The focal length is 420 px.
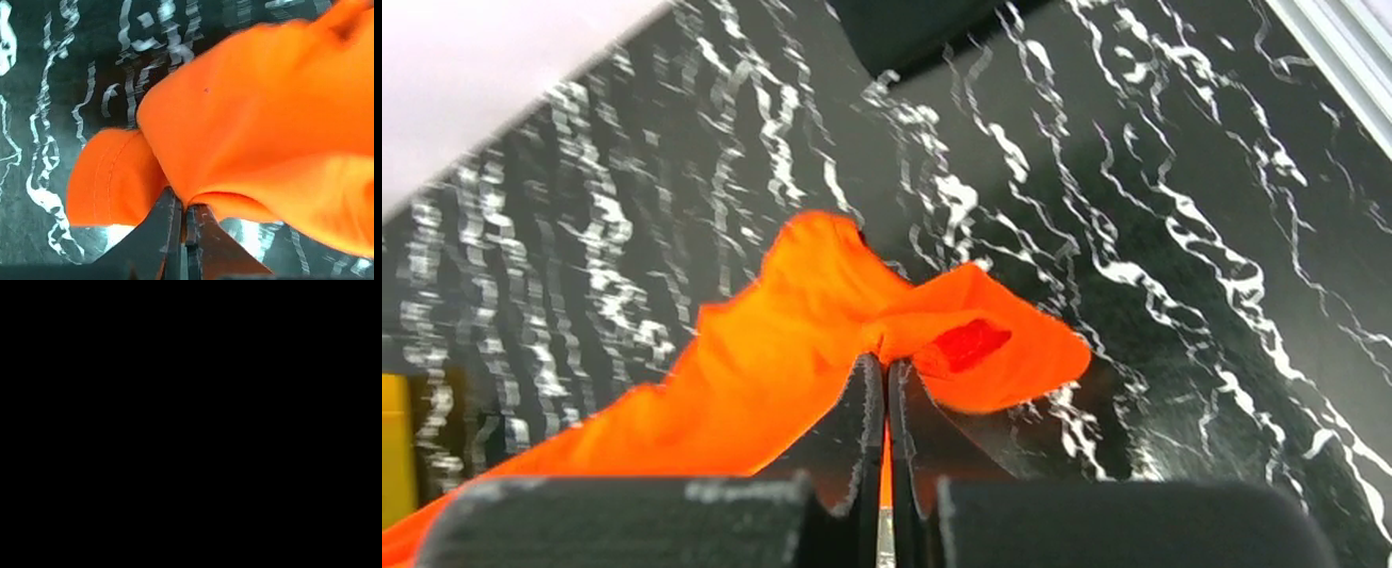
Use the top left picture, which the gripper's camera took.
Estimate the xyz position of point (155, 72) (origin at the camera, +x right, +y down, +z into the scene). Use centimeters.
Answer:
(-2.7, -5.7, 35.6)

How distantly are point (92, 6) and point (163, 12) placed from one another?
5.9 cm

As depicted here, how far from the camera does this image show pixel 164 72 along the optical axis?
1.177 ft

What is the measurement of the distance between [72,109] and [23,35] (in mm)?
67

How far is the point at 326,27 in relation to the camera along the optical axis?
399mm

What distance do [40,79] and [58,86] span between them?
0.014 metres

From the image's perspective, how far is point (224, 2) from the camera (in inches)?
14.47

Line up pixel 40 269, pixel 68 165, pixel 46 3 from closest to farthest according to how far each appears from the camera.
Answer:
pixel 40 269
pixel 46 3
pixel 68 165

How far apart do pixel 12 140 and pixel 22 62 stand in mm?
61

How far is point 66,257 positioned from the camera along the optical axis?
354 mm

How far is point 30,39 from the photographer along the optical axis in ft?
1.046

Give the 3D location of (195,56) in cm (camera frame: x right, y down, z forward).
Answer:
(0.7, -7.3, 36.4)

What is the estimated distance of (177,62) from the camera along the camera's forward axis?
361 millimetres

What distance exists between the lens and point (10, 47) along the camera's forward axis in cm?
31.5

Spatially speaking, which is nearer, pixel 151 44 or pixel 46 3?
pixel 46 3

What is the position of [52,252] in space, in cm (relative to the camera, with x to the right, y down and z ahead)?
(-11.3, 9.5, 34.9)

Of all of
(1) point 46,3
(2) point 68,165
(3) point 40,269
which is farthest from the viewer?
(2) point 68,165

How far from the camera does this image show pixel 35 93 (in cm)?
32.6

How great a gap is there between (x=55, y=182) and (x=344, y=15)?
31.2 centimetres

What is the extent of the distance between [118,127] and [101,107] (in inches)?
0.85

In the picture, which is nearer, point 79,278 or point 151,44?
point 79,278

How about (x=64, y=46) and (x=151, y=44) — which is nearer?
(x=64, y=46)

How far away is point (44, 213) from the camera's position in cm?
34.2
